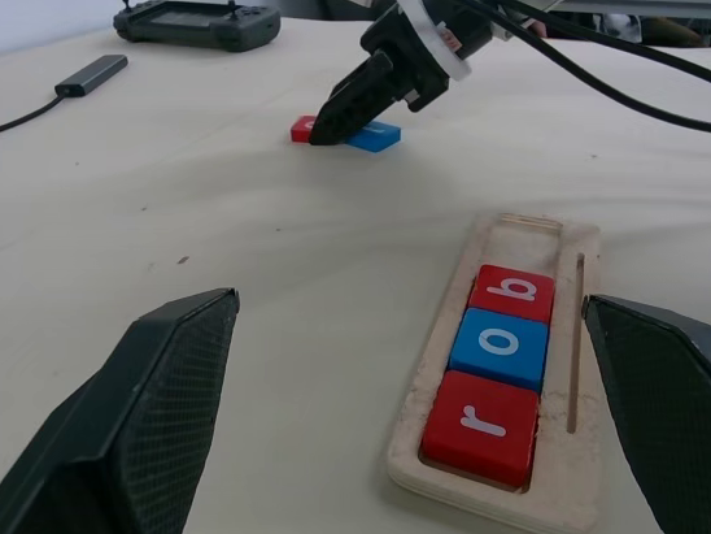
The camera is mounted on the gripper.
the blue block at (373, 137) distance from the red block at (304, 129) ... 2 inches
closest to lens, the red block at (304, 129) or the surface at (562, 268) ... the surface at (562, 268)
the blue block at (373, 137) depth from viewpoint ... 14 inches
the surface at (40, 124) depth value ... 16 inches
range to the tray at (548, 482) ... 5 inches
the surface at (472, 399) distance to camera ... 6 inches
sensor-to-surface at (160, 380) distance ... 3 inches
